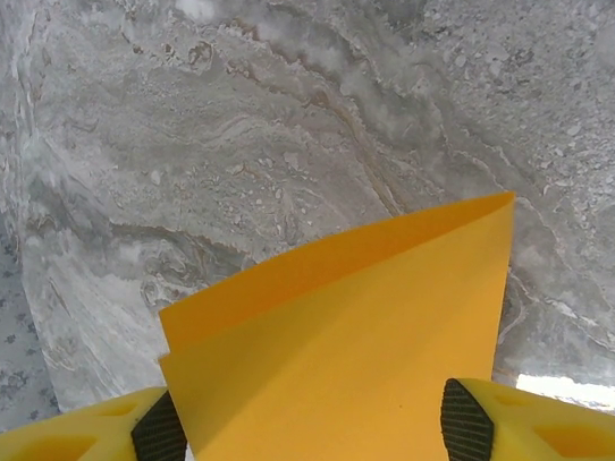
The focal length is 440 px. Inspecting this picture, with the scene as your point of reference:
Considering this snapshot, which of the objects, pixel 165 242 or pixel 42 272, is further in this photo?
pixel 42 272

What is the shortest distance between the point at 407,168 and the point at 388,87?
0.110 feet

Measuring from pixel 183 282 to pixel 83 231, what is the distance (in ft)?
0.487

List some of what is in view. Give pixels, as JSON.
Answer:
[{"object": "folded sheet", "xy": [340, 336]}]

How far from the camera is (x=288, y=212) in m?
0.232

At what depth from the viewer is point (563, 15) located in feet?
0.451

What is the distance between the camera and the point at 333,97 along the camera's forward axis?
0.651ft

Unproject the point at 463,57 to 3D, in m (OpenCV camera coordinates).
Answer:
(0.056, -0.063, 0.159)

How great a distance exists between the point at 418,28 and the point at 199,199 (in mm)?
167

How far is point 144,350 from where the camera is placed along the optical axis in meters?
0.378

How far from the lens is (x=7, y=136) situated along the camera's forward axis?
1.524 ft

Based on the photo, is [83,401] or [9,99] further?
[83,401]

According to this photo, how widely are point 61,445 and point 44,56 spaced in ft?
1.284

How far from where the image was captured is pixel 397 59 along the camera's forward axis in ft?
0.575

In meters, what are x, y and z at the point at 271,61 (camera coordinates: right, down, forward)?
(-0.017, -0.082, 0.216)

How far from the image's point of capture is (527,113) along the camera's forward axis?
150 mm

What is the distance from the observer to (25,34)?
14.97 inches

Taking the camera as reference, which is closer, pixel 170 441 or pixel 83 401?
pixel 170 441
